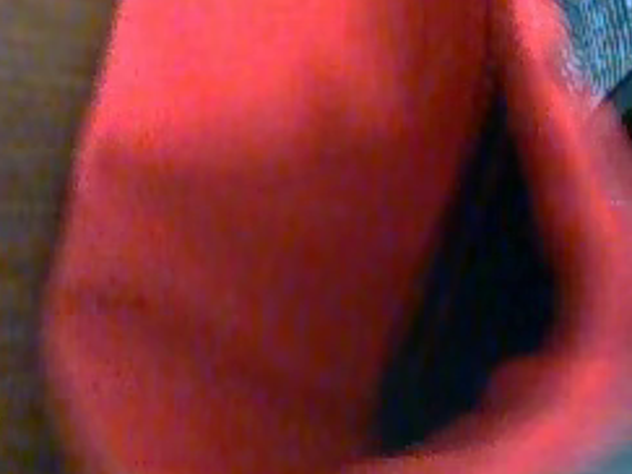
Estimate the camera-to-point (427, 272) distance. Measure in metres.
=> About 0.116 meters.
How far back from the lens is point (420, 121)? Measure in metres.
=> About 0.115 meters.
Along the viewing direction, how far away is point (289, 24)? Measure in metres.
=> About 0.109 meters.
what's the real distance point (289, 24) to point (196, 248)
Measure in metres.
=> About 0.030 meters.
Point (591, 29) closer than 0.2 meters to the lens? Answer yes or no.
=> Yes.
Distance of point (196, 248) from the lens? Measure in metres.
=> About 0.107 meters.
